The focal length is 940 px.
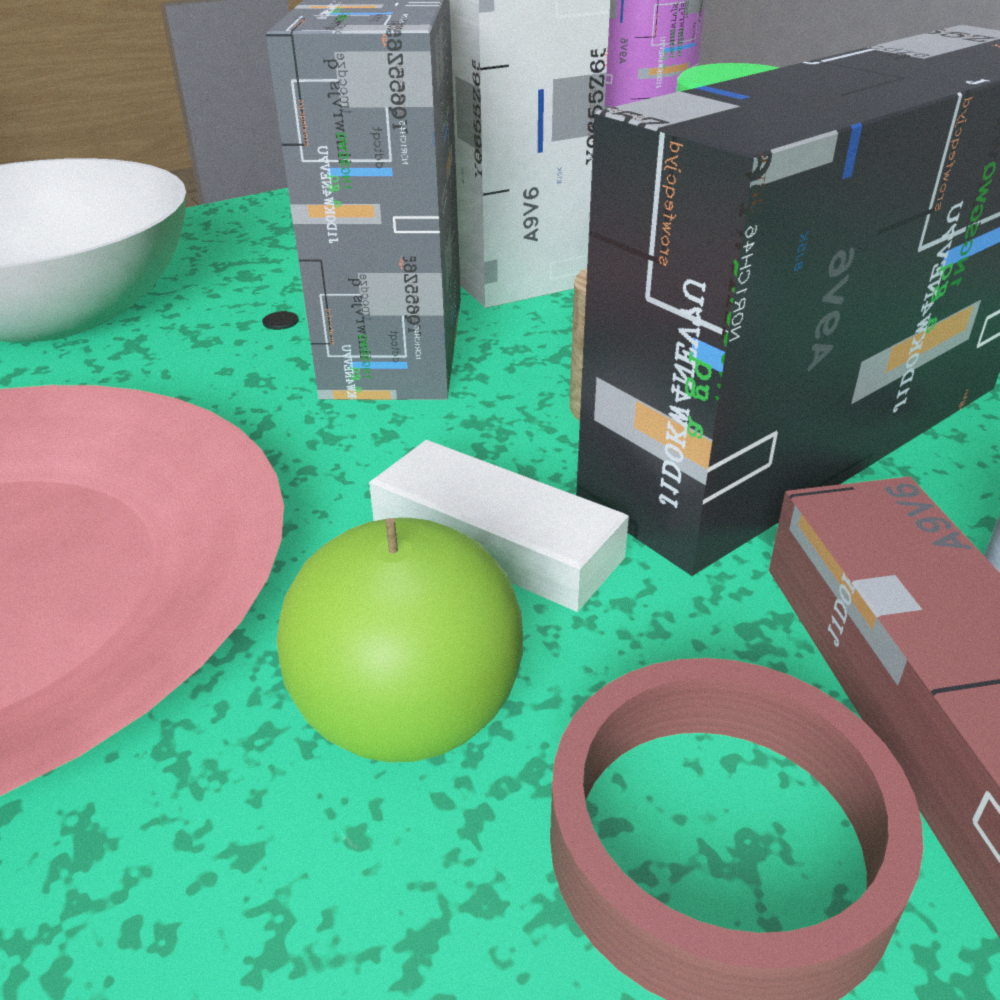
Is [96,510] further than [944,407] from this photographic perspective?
No

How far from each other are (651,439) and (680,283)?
0.198ft

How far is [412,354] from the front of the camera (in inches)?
16.95

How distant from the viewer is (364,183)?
1.260 feet

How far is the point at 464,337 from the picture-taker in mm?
498

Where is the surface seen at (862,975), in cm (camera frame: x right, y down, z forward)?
(8.5, 11.2, 22.1)

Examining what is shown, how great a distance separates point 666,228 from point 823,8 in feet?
10.902

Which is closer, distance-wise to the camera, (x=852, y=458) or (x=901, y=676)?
(x=901, y=676)

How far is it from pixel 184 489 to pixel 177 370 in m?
0.124

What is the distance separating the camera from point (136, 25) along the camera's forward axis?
3371 millimetres

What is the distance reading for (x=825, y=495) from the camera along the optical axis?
12.53 inches

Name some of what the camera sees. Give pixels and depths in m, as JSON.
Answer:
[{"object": "box", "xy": [786, 283], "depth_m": 0.290}, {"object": "coin", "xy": [280, 320], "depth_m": 0.512}]

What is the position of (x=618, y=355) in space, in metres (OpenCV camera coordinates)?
(0.041, -0.050, 0.326)

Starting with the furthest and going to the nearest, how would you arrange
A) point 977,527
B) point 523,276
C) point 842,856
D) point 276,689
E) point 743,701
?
point 523,276, point 977,527, point 276,689, point 743,701, point 842,856

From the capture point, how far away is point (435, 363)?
433mm

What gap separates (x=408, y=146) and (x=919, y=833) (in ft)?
0.987

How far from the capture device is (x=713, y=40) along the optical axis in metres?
3.510

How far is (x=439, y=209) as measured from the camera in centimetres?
39.5
